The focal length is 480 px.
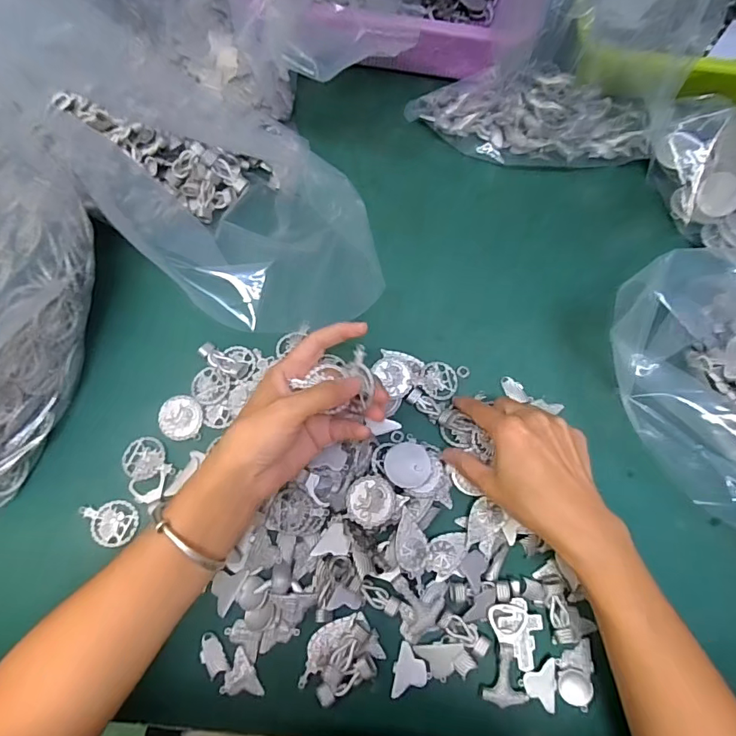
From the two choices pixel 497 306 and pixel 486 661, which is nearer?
pixel 486 661

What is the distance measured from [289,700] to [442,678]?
0.369 feet

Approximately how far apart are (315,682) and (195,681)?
86 millimetres

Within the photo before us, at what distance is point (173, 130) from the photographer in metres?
0.420

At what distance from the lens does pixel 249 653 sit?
1.155 feet

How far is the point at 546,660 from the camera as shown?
14.00 inches

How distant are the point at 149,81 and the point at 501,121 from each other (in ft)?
1.099

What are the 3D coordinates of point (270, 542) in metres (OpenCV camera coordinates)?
(-0.076, 0.136, 0.371)

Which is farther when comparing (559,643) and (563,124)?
(563,124)

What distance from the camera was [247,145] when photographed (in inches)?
17.53

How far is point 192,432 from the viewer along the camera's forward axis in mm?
397

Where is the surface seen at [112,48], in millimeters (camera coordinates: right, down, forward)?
(-230, -287, 427)

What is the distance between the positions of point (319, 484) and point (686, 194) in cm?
43.5

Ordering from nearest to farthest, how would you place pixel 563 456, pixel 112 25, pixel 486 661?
pixel 563 456, pixel 486 661, pixel 112 25

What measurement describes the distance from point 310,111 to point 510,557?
0.466m

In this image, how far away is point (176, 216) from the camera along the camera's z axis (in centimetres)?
42.7

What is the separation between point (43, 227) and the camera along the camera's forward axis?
1.103 feet

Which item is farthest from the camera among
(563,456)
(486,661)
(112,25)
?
(112,25)

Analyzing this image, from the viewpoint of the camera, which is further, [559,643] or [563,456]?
[559,643]

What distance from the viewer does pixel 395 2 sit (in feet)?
1.672

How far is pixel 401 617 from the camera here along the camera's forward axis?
14.31 inches

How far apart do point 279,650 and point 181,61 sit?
51.9 cm

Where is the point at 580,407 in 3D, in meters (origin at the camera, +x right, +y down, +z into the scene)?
(0.187, 0.035, 0.419)
